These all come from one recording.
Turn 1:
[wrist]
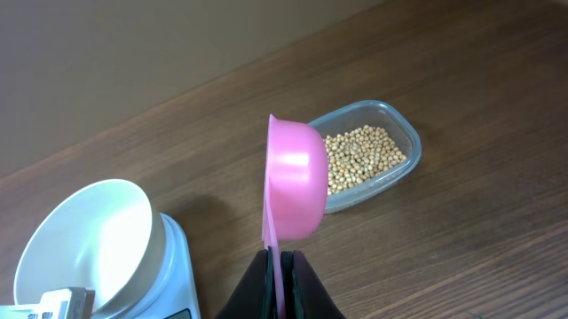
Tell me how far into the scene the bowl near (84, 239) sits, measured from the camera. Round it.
around 38 cm

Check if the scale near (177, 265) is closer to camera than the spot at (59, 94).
yes

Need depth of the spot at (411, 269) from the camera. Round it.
around 32 cm

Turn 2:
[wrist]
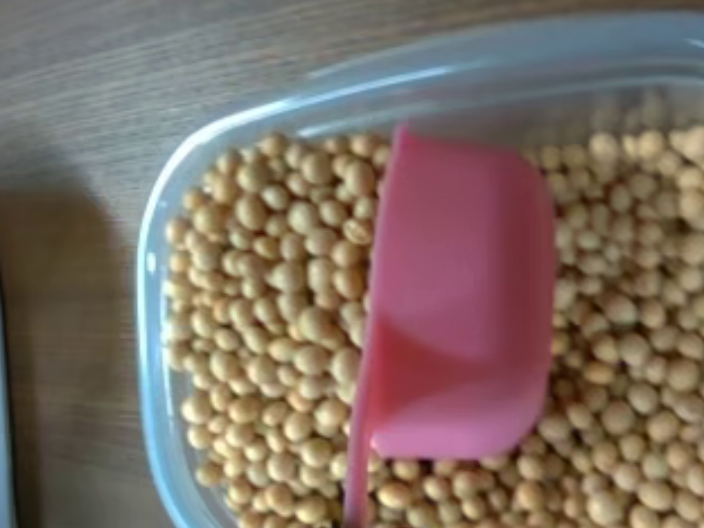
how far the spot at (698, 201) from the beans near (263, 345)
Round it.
around 10 cm

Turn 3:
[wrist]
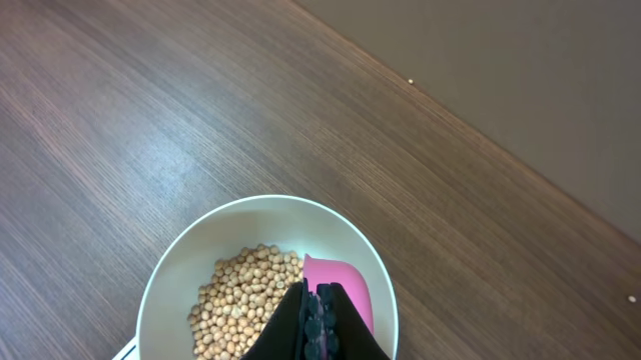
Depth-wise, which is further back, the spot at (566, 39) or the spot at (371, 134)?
the spot at (371, 134)

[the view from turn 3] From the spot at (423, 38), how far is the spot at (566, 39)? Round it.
around 14 cm

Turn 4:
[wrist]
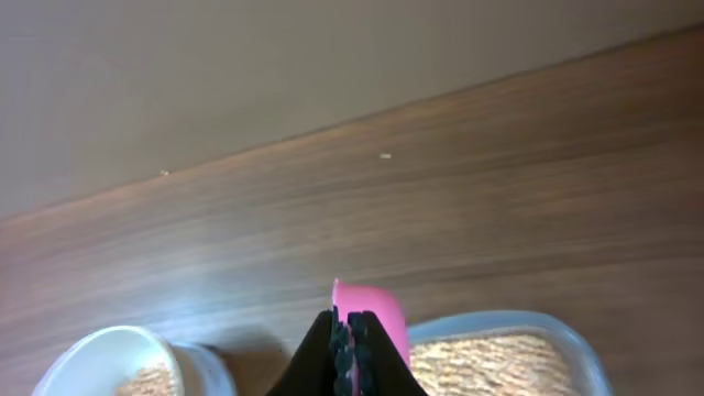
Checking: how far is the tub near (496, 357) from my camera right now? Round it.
around 29 cm

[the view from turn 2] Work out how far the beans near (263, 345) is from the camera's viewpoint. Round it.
around 17 cm

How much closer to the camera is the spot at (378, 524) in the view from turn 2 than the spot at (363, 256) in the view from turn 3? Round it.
8 cm

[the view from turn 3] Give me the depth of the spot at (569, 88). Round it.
around 32 cm

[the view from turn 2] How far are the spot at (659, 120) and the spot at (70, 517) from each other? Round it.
around 29 cm

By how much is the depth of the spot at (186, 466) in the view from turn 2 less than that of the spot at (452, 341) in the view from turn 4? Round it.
11 cm

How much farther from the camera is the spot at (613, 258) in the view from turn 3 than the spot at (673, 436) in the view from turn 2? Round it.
21 cm

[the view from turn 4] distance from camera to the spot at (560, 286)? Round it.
around 34 cm

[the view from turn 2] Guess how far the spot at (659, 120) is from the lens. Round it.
around 15 cm

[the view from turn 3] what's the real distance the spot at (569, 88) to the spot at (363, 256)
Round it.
around 27 cm

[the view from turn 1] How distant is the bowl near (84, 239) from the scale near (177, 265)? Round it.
around 13 cm

